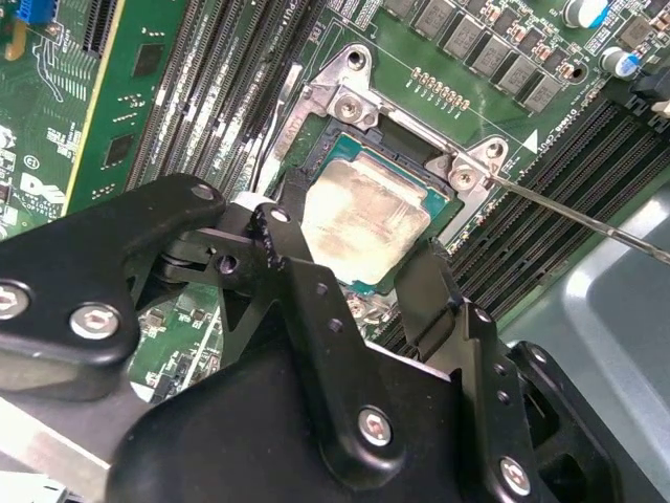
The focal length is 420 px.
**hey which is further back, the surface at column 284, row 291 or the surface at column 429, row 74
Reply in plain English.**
the surface at column 429, row 74

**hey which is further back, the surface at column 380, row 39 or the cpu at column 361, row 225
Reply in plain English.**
the cpu at column 361, row 225

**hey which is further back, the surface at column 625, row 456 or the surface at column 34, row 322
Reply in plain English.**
the surface at column 625, row 456

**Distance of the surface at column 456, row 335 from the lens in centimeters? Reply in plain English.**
Around 10.8 cm.

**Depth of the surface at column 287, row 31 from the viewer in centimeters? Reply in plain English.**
Its depth is about 12.2 cm.

